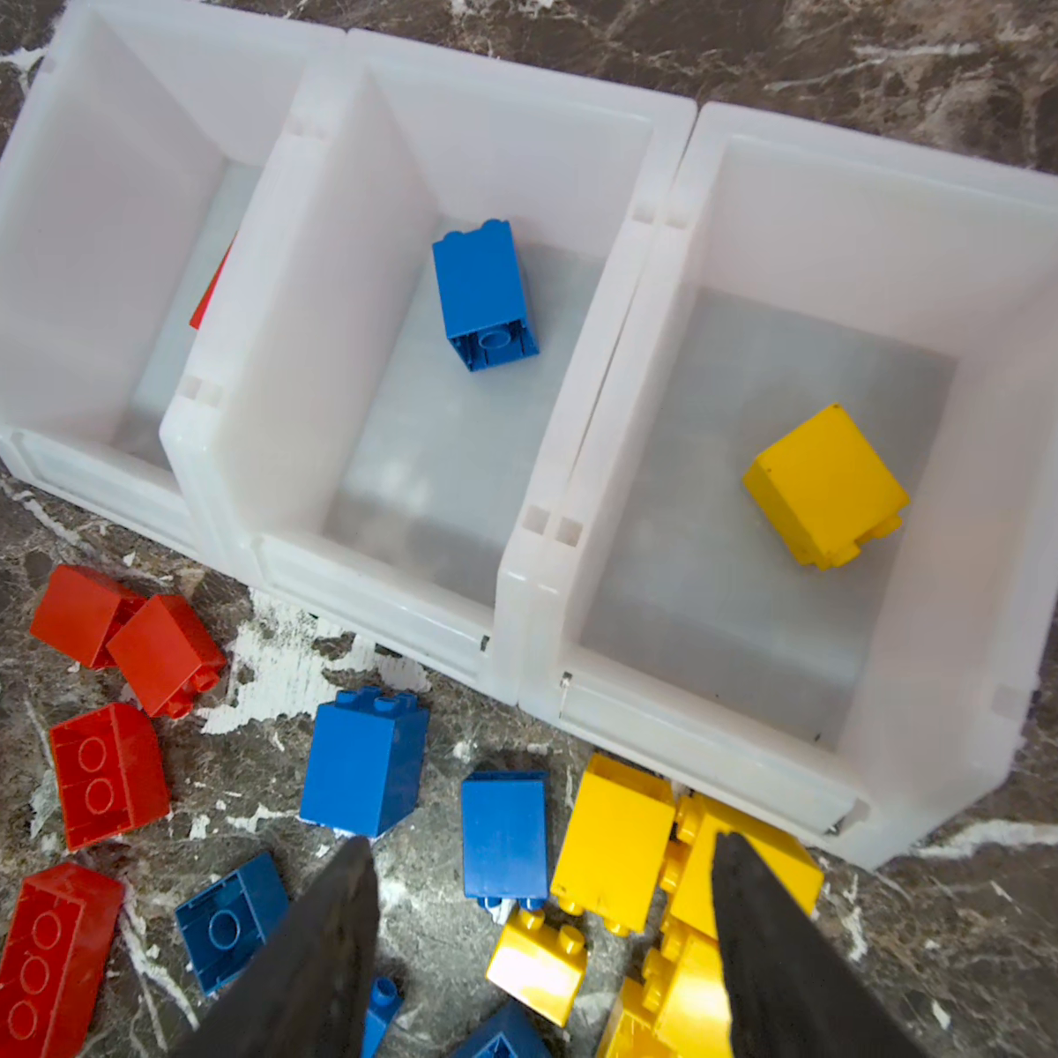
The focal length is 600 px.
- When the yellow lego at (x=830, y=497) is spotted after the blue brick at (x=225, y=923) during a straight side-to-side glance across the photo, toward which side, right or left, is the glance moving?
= right
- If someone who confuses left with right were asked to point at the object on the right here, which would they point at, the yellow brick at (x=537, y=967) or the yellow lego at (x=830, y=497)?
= the yellow brick
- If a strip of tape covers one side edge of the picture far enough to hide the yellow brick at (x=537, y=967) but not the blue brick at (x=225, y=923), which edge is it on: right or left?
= right
